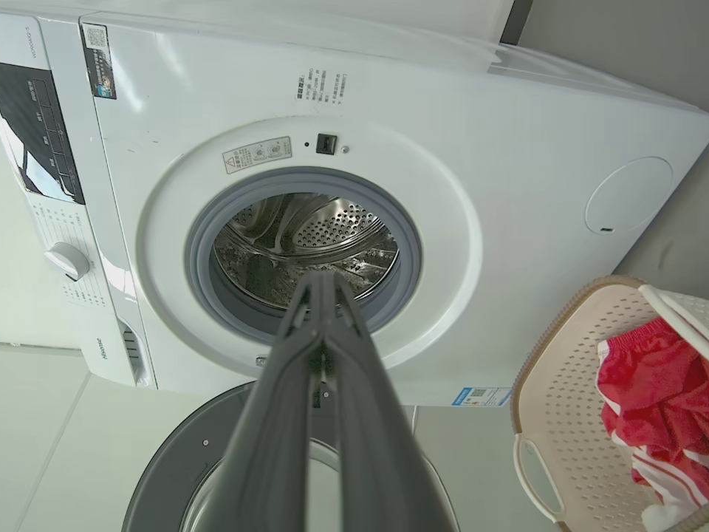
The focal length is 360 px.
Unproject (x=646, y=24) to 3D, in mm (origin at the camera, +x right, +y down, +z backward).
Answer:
(446, -369, -580)

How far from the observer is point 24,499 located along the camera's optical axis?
88.4 cm

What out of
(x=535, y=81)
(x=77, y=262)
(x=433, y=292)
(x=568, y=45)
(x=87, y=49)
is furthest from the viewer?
(x=568, y=45)

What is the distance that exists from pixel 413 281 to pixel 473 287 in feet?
0.286

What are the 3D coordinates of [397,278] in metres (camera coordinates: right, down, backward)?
(0.064, 0.019, -0.583)

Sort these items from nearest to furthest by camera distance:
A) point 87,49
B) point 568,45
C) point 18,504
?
point 87,49, point 568,45, point 18,504

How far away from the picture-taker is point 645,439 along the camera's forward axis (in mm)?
413

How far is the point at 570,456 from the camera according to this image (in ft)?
1.780

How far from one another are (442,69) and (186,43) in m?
0.243

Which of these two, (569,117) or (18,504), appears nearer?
(569,117)

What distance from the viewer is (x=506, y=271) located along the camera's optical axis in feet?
1.794

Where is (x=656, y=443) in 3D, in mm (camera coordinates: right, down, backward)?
(318, 187, -407)

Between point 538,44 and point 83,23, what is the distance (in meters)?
0.875

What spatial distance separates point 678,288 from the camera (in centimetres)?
51.4

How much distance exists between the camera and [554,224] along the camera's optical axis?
0.504 metres

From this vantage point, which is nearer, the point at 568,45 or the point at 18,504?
the point at 568,45

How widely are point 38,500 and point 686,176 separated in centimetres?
155.0

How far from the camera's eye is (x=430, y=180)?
45.8cm

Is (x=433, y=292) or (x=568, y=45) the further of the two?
(x=568, y=45)

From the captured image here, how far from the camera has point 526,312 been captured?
2.003ft

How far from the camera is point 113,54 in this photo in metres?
0.314

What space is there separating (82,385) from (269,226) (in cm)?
84.4

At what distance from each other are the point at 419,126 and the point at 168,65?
0.837ft
